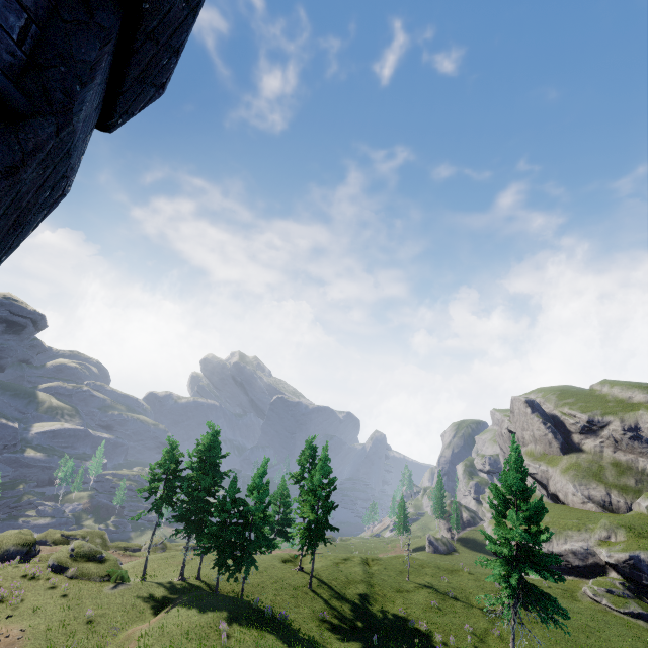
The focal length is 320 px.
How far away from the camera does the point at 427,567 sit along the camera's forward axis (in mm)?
40031

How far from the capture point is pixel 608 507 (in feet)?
170

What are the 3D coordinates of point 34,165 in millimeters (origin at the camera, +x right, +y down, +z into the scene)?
(-1260, -691, 1412)

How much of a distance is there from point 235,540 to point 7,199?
31626 mm

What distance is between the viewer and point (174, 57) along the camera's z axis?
96.0 inches

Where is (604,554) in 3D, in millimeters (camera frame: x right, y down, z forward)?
(33766, 27682, 38938)

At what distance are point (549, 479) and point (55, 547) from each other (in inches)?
3401

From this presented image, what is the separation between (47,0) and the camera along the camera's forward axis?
1.43 metres

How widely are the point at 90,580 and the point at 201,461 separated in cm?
1203

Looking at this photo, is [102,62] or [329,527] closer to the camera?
[102,62]

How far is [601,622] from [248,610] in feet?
114

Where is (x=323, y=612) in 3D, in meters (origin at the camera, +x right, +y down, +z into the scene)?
(-0.04, 24.80, 27.89)

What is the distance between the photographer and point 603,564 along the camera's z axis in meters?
40.2

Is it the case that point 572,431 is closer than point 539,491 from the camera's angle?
Yes

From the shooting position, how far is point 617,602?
34.6 meters

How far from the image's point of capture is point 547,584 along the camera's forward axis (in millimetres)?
38656

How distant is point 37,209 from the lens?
1805 mm

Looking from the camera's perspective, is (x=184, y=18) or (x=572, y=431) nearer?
(x=184, y=18)

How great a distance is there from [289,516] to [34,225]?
187ft

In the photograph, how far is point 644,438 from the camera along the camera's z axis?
55875 millimetres

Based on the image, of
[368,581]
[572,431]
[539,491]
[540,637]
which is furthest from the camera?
[539,491]

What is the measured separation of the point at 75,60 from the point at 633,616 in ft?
182

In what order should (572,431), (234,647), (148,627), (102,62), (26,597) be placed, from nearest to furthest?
(102,62), (234,647), (148,627), (26,597), (572,431)
